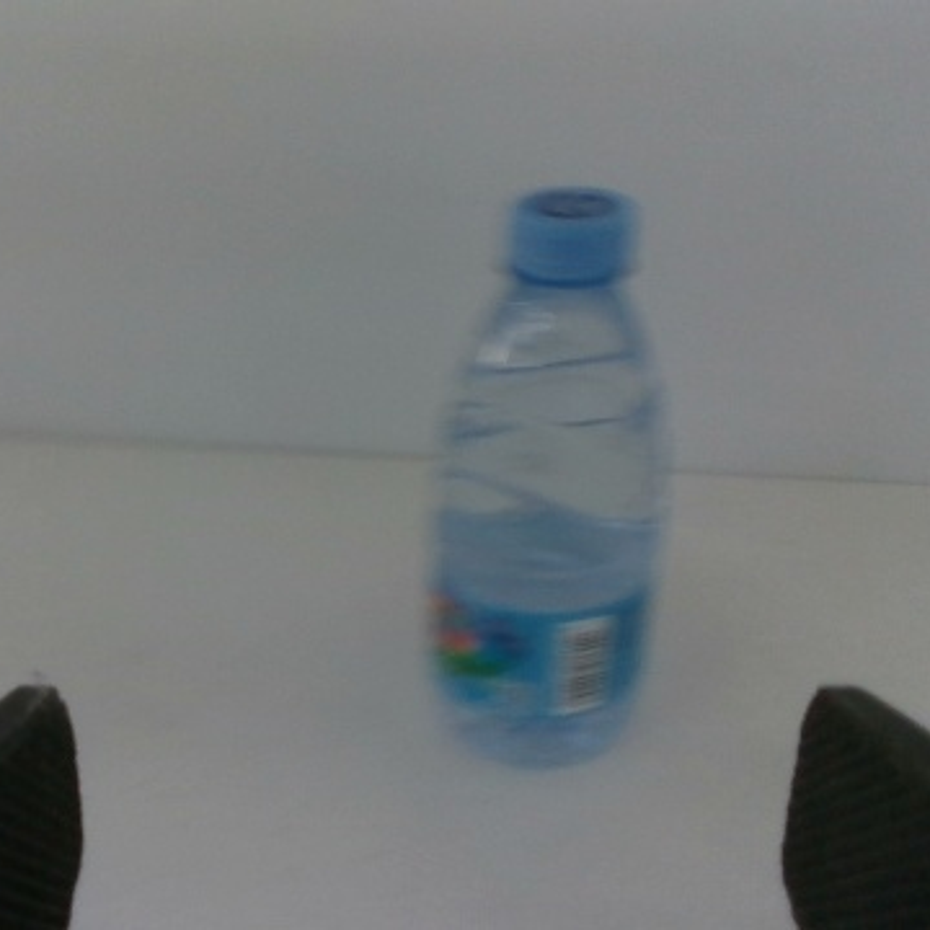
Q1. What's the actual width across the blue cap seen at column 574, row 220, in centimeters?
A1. 3.0 centimeters

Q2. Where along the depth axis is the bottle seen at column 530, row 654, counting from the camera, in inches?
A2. 13.2 inches

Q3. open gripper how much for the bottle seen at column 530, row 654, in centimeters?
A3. 6.7 centimeters

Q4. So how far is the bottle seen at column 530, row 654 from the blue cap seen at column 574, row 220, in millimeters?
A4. 123 millimeters

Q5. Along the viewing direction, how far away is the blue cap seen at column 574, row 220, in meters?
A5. 0.298 meters

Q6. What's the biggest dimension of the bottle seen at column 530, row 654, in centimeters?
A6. 17.0 centimeters

